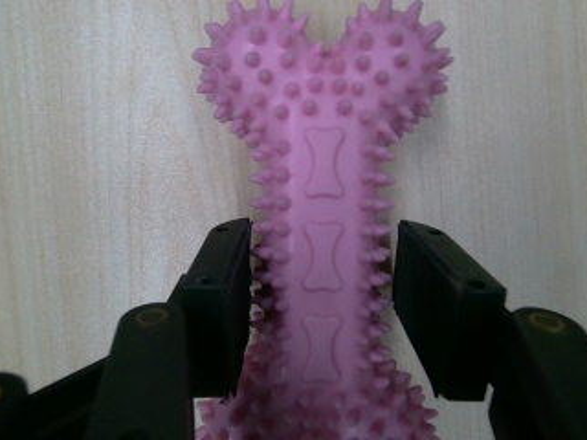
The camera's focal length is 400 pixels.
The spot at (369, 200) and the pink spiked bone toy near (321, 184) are 0.010 m apart.
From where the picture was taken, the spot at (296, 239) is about 0.080 m away.
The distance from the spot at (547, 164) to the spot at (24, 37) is 0.158 m.
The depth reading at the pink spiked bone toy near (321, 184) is 0.080 m.
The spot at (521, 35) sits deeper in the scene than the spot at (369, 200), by 0.036 m.
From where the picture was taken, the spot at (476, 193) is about 0.118 m away.
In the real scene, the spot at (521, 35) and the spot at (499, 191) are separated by 0.045 m, point to point.
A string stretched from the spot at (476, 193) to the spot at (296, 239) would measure 0.066 m.
